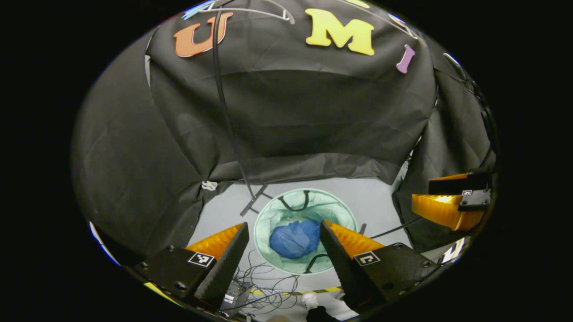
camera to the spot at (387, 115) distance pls Approx. 23.6 inches.
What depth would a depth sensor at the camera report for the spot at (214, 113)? Approx. 22.5 inches.
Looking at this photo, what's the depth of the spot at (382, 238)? Approx. 25.9 inches.
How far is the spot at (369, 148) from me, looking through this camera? Approx. 31.4 inches.
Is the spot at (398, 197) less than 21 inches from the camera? No.
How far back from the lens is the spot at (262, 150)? Approx. 29.8 inches.
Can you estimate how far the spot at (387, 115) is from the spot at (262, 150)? Approx. 29.1 inches.
